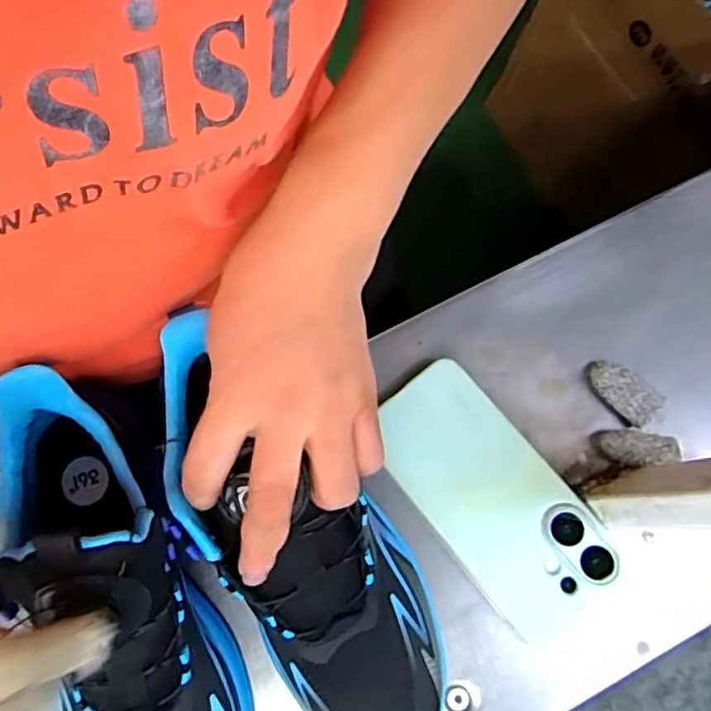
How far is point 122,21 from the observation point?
0.515ft

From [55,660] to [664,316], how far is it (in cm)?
41.8

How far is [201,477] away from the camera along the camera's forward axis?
0.868ft

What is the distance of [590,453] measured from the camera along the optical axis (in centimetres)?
42.1

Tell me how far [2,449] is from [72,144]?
176 millimetres

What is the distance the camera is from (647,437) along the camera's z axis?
41.8cm

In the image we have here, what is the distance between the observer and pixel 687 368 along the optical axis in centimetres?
44.5

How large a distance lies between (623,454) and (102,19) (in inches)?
14.66

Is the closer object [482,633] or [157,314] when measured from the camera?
[157,314]

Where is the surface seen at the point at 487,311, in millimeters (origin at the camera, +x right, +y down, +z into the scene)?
(84, -29, 427)

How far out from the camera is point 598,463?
0.42 meters

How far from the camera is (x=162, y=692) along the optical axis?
0.930 feet

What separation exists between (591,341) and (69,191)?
0.35 meters

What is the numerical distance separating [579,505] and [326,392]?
8.09 inches

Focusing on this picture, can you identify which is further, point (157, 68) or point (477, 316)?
point (477, 316)

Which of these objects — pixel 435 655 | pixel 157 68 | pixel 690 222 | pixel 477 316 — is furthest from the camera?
pixel 690 222

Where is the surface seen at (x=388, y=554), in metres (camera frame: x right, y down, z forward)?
(0.016, 0.105, 0.344)

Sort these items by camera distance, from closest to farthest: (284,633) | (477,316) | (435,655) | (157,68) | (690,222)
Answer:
(157,68) → (284,633) → (435,655) → (477,316) → (690,222)

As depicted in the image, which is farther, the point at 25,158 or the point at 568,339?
the point at 568,339

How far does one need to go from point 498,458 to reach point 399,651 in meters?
0.13

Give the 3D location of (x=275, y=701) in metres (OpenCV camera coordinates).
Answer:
(-0.045, 0.190, 0.353)

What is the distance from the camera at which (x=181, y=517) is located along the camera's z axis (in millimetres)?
278

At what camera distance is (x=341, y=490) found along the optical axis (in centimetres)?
26.1
